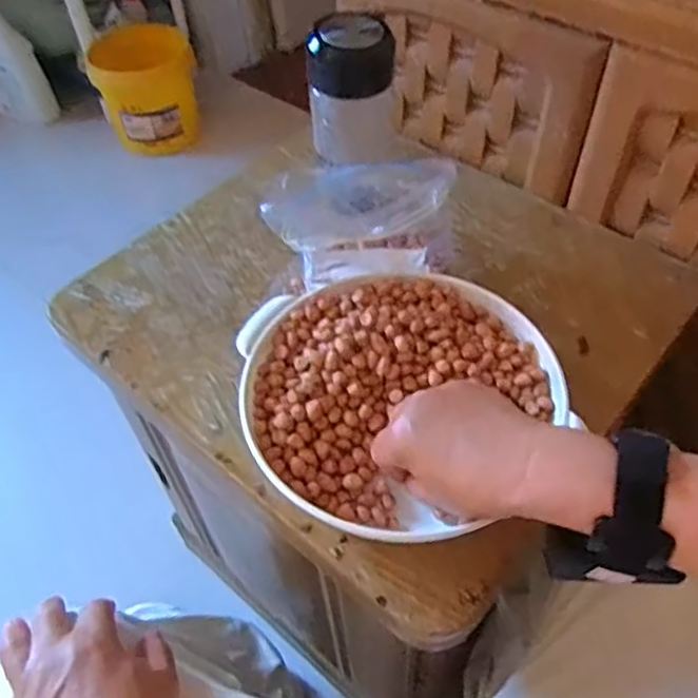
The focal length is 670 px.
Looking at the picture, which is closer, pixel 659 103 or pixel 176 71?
pixel 659 103

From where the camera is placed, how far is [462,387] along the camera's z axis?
37.2 cm

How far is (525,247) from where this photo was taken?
0.603 m

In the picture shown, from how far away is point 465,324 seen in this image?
1.651 feet

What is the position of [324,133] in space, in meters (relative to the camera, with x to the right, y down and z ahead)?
(-0.019, -0.169, 0.524)

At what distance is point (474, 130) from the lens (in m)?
0.665

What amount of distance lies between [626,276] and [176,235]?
40.8 cm

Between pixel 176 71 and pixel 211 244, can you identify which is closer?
pixel 211 244

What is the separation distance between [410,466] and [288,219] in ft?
0.715

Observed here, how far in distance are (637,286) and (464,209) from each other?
174mm

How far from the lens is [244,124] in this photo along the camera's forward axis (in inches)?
79.41

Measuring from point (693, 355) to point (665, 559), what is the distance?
1.409 feet

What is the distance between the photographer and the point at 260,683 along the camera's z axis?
0.719m

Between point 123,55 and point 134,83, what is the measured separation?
0.214 ft

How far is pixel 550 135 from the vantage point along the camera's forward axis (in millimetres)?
602

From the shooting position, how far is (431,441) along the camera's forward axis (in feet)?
1.221

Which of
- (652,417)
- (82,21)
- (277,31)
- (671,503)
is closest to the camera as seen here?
(671,503)

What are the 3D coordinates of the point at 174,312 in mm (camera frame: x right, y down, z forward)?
(-149, -31, 567)

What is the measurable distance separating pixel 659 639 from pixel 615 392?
6.79 inches

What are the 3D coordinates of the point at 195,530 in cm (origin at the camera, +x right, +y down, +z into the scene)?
(-18.6, 22.0, 80.7)

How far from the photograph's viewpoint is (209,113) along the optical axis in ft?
6.482

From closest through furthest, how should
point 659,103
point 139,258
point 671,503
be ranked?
point 671,503 < point 659,103 < point 139,258

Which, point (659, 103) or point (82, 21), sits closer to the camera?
point (659, 103)
